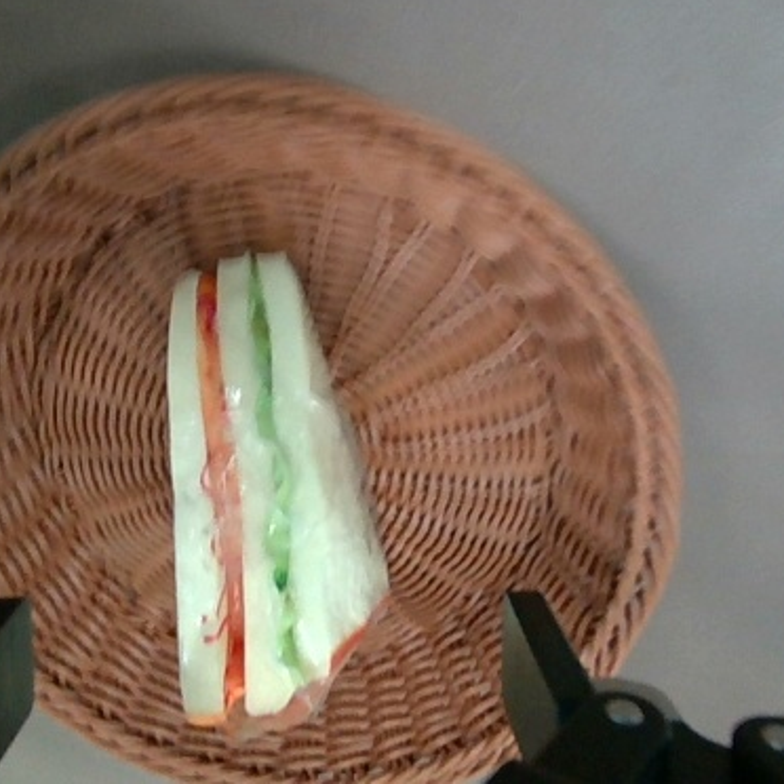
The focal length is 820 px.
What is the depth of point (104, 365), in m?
0.33
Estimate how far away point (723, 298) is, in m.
0.30
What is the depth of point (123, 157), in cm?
27.2
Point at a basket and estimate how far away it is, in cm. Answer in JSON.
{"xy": [500, 378], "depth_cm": 31.4}
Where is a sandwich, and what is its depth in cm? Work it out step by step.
Position in the image: (281, 567)
Edges: (267, 255), (287, 726)
Span in pixels = sqrt((287 - 267)^2 + (726 - 255)^2) = 471 px
Actual span: about 15.0 cm
Distance from the camera = focal length * actual span / span in pixels = 820 * 15.0 / 471 = 26.1 cm
